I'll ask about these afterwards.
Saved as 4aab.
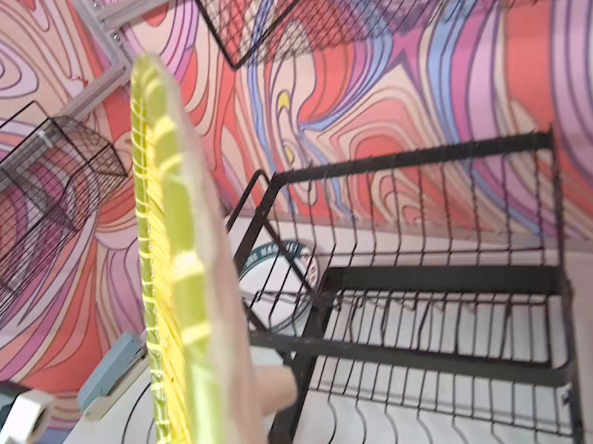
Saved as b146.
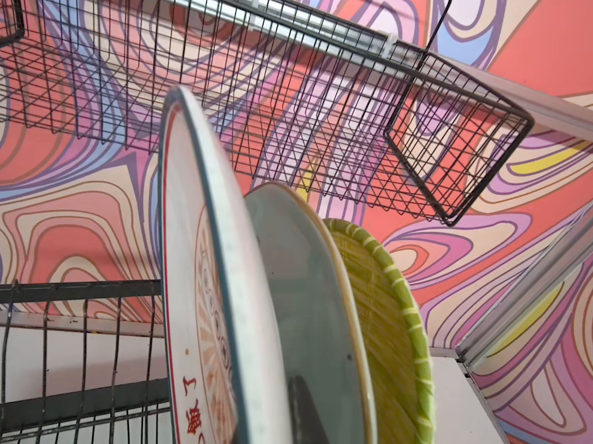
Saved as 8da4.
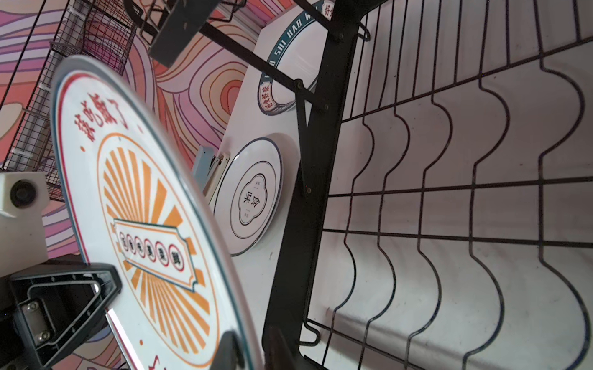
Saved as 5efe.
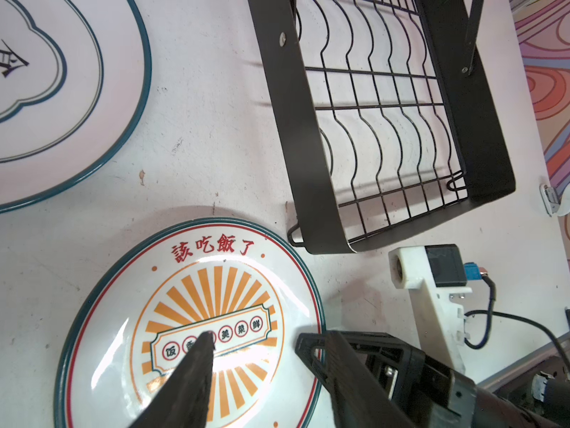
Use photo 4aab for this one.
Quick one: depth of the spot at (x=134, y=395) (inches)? 26.3
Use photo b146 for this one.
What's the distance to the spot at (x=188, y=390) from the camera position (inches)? 6.9
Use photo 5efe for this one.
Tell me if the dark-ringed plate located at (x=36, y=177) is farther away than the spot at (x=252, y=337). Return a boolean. false
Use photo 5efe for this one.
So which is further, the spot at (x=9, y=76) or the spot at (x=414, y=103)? spot at (x=414, y=103)
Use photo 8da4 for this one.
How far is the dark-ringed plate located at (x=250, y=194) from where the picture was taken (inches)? 20.0
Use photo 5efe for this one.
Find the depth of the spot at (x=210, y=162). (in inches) 7.7
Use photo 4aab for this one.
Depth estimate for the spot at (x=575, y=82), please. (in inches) 18.5
